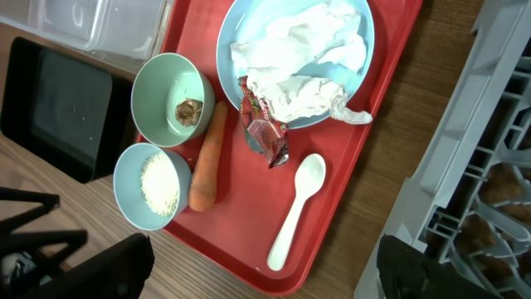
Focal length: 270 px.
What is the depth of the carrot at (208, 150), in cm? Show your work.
Physical span ≈ 13.1 cm
Endpoints: (200, 211), (214, 110)
Apparent span = √((214 - 200)² + (211 - 110)²) = 102 px
Distance = focal length × physical span / apparent span = 270 × 13.1 / 102 = 34.7 cm
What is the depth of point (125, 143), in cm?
43.7
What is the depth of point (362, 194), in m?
0.304
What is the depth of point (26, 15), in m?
0.485
